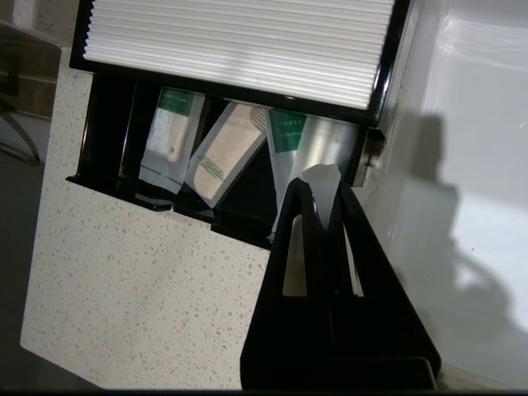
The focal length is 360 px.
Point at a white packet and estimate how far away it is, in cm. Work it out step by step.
Position in the image: (233, 141)
Opposite edges: (206, 136), (246, 164)
Span in pixels = √((246 - 206)² + (164 - 136)²) = 49 px
Actual span ≈ 3.8 cm
Distance = focal length × actual span / span in pixels = 360 × 3.8 / 49 = 27.9 cm
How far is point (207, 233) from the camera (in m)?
0.30
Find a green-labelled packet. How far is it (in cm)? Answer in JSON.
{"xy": [287, 122], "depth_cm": 23.0}
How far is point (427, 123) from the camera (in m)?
0.35
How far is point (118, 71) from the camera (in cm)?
22.7
